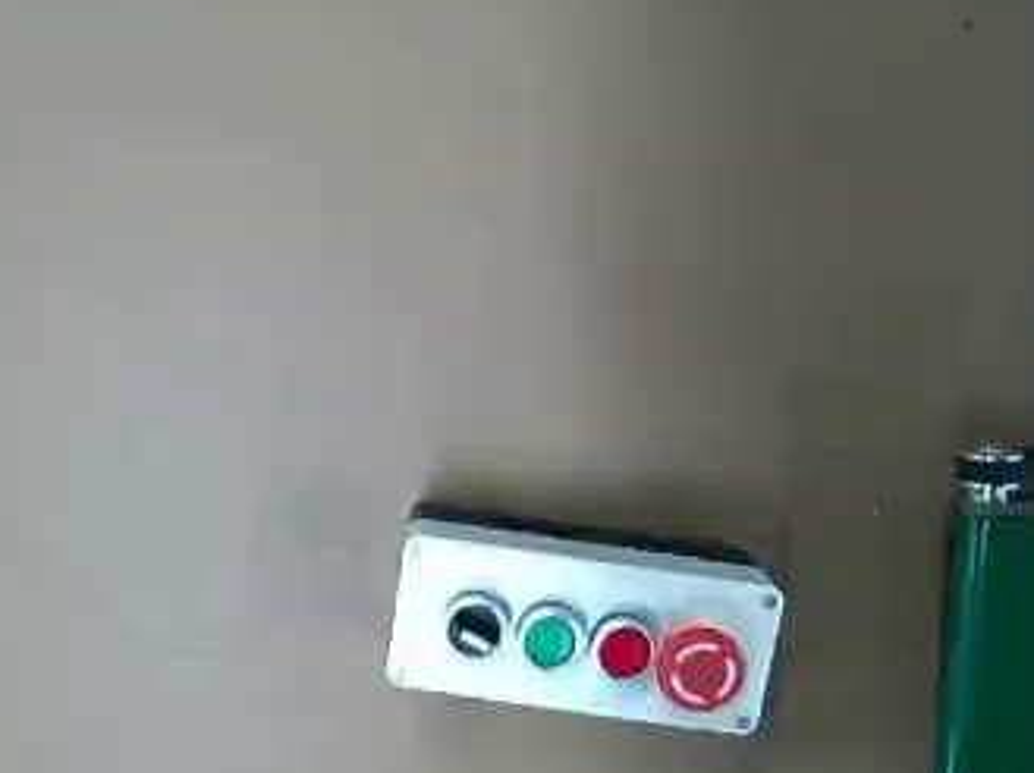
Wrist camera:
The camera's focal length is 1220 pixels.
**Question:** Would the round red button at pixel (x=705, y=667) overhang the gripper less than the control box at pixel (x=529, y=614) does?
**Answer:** Yes.

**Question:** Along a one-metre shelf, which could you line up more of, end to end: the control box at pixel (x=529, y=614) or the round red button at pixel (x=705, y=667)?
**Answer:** The round red button.

